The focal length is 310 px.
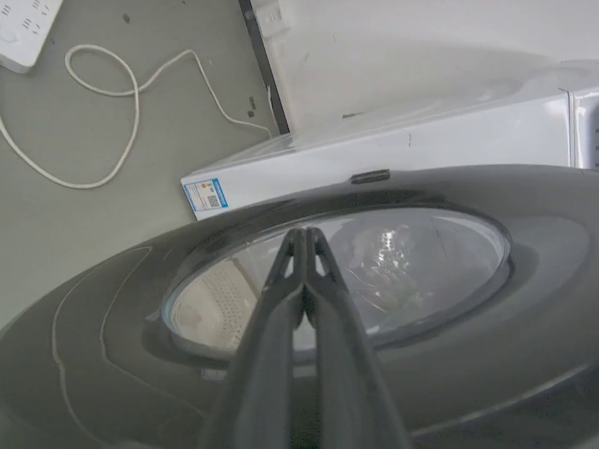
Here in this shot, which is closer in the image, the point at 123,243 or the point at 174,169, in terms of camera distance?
the point at 123,243

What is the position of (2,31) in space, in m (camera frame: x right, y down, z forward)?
(-0.465, -0.303, 0.449)

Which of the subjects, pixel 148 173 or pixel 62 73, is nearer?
pixel 62 73

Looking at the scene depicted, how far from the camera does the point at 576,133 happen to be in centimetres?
49.3

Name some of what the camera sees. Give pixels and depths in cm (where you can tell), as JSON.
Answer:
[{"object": "white power strip", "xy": [12, 28], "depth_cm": 46.1}, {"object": "door", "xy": [566, 281]}]

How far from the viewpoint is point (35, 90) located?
50.9 cm

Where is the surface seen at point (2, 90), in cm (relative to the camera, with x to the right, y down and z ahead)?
(-47.7, -21.5, 46.9)

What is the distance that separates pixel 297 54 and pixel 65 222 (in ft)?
2.845

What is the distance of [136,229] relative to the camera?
63.8 cm

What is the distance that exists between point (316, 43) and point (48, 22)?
73.3 centimetres

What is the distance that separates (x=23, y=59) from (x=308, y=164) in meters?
0.498

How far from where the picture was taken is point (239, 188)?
0.638m

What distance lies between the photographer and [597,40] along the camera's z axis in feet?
2.200

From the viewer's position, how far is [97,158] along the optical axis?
1.921 ft

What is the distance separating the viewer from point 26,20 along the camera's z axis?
47.8cm

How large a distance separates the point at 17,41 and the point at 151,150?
0.281m

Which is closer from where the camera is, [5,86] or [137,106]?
[5,86]

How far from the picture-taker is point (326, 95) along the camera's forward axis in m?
1.038
